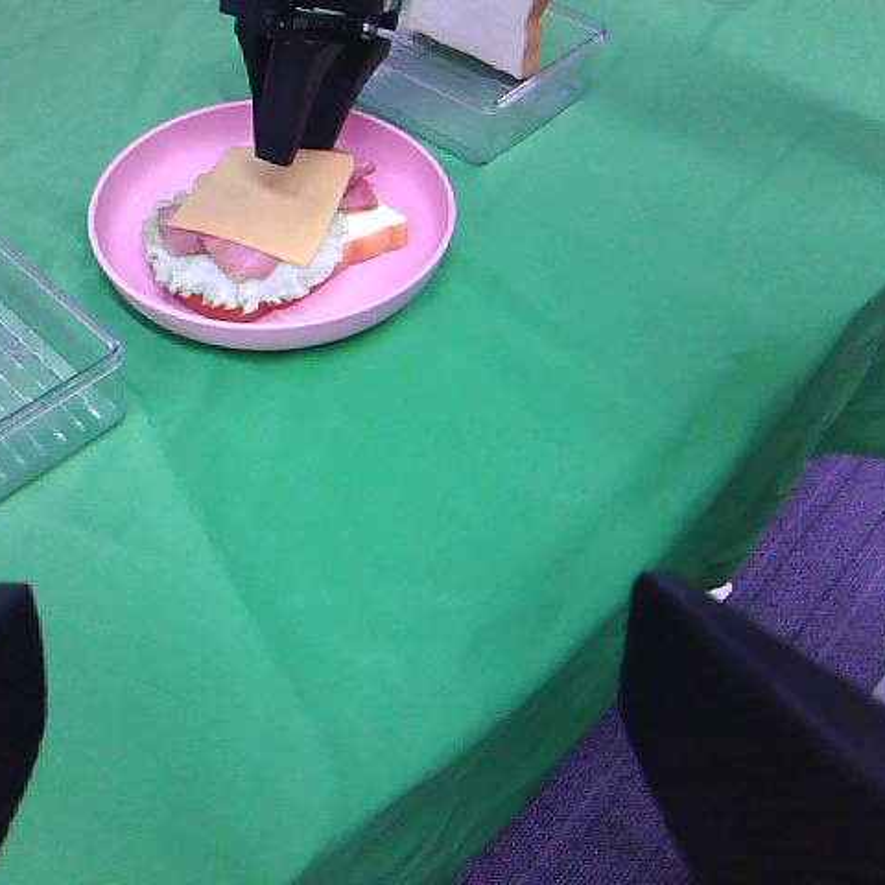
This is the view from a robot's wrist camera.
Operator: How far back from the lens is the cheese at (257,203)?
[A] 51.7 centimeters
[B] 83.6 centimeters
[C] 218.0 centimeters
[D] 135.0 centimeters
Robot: A
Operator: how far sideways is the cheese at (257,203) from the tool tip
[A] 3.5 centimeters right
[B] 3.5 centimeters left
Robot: B
